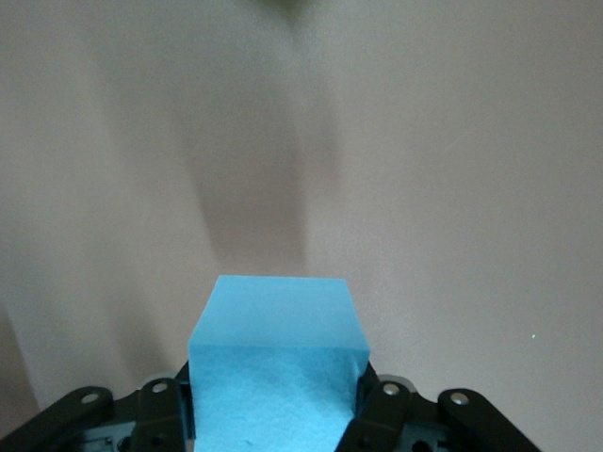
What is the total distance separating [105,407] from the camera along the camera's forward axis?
0.106 m

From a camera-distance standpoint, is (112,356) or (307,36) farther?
(112,356)

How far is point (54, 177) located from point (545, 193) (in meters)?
0.341

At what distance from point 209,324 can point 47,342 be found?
0.231m

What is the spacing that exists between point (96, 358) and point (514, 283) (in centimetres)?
32.2

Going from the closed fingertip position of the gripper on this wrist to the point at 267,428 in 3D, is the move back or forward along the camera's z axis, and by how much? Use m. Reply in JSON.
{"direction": "back", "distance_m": 0.044}

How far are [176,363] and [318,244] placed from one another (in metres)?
0.145

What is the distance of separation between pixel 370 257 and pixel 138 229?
0.167 m

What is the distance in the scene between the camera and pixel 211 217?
0.839 feet

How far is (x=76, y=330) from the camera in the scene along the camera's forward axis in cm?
27.5

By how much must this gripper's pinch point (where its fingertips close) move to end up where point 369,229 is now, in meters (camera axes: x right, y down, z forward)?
(0.056, -0.063, 0.094)

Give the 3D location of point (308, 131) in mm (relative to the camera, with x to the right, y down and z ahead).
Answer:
(3, -66, 243)

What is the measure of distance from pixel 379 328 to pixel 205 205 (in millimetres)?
156

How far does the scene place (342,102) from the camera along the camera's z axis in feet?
0.784

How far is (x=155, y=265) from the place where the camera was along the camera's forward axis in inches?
10.37

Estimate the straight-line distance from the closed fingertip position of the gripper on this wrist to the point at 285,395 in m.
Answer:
0.048

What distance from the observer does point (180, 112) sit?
240mm

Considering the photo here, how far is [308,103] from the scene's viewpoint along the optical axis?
0.784 ft

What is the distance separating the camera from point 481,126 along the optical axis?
24.2cm

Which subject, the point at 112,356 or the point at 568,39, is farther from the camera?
the point at 112,356

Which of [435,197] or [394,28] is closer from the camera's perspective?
[394,28]

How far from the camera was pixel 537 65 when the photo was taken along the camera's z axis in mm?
234

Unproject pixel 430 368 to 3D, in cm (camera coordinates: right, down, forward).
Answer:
(9.8, 10.8, 28.3)

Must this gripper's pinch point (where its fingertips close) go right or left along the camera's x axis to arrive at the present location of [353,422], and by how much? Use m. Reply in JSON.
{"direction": "right", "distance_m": 0.023}

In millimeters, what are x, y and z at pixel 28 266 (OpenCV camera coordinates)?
(-201, 27, 263)
